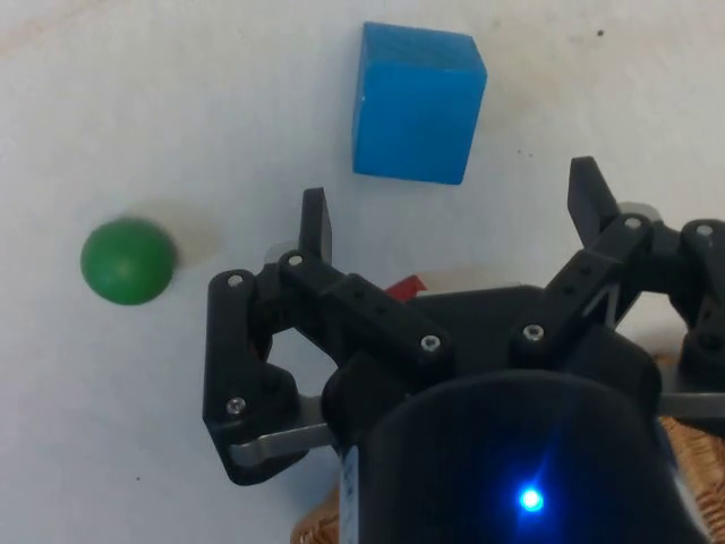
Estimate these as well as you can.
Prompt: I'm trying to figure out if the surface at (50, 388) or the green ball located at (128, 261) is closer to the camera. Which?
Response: green ball located at (128, 261)

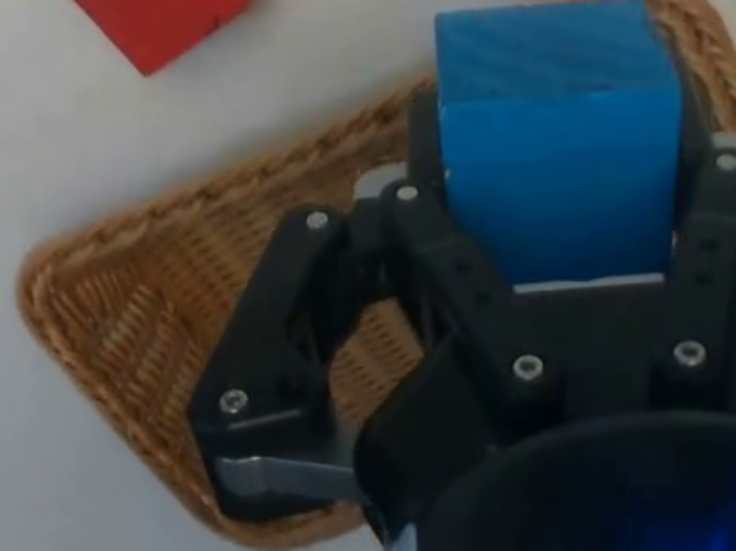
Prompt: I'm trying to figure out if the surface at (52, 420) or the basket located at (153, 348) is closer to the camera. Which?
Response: basket located at (153, 348)

